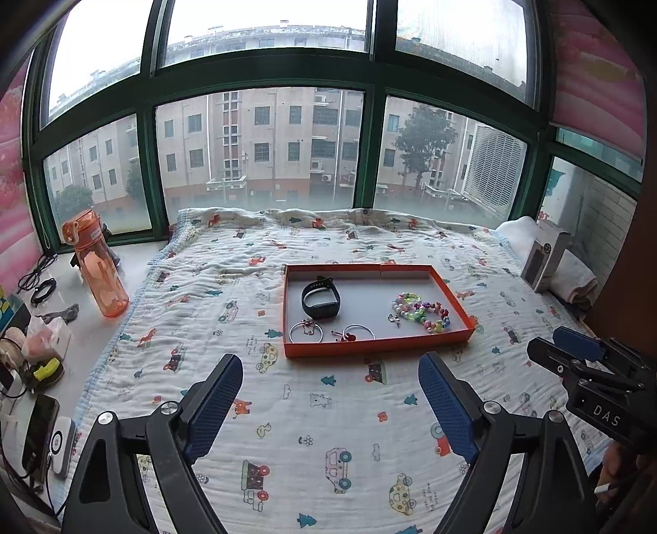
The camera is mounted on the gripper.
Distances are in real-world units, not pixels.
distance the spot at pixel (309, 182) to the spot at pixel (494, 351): 59.5cm
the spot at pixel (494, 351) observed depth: 35.4cm
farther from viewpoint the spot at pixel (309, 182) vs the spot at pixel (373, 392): the spot at pixel (309, 182)
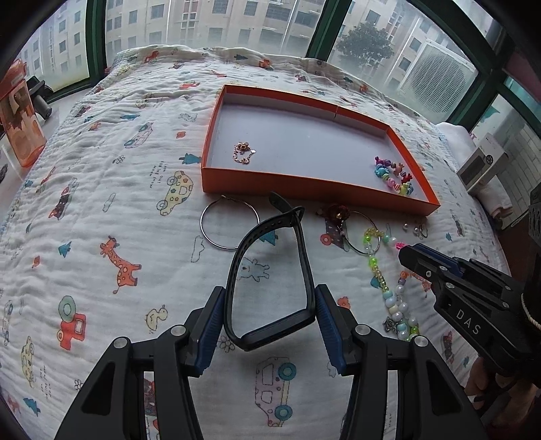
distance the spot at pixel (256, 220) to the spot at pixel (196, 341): 11.7cm
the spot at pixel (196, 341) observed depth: 7.2cm
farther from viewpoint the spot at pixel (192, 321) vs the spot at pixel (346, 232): the spot at pixel (346, 232)
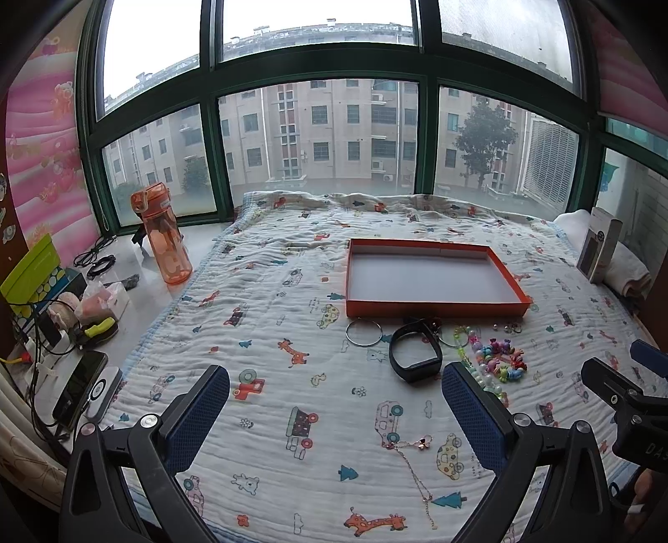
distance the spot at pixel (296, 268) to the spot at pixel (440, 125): 55.5cm
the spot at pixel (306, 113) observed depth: 57.7cm
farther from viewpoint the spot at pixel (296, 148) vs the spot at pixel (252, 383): the spot at pixel (296, 148)
